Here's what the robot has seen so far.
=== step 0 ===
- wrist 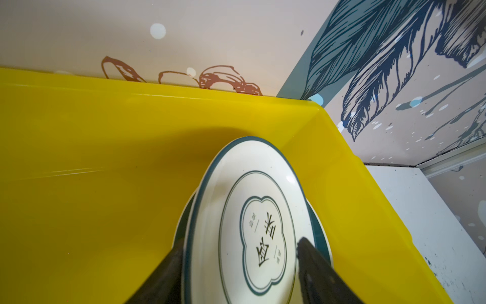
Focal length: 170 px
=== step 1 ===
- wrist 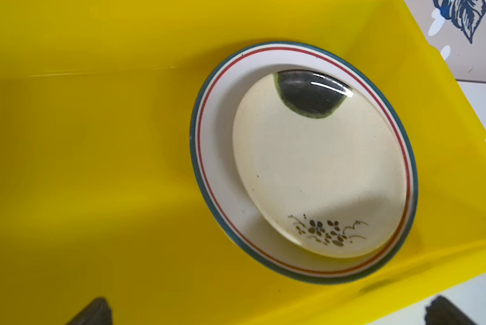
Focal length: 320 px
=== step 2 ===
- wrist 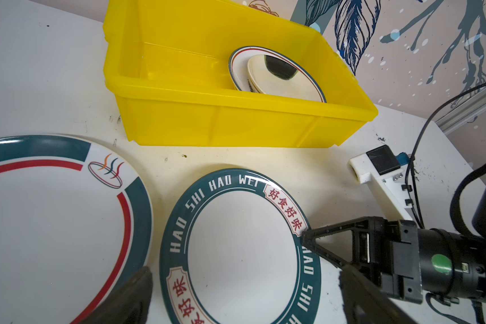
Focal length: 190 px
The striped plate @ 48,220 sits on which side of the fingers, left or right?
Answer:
left
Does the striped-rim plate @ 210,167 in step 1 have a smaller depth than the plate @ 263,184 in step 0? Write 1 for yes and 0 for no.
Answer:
0
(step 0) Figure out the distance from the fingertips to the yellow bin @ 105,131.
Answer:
approx. 0.126 metres
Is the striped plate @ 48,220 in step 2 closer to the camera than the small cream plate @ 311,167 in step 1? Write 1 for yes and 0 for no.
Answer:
1
